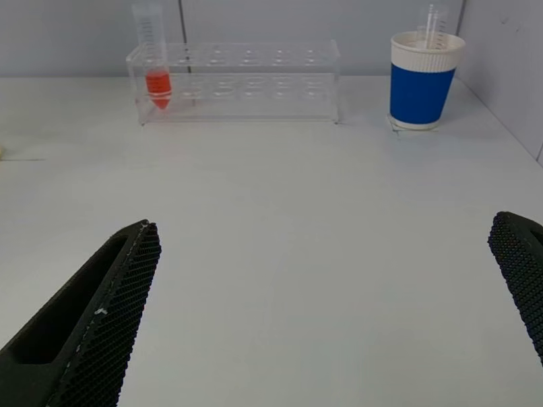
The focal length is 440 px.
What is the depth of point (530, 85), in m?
0.455
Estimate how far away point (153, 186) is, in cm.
41.0
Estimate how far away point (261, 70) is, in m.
0.677
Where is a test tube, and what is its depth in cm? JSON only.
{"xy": [148, 22], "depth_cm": 48.2}
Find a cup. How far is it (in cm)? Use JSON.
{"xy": [424, 66], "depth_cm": 44.9}
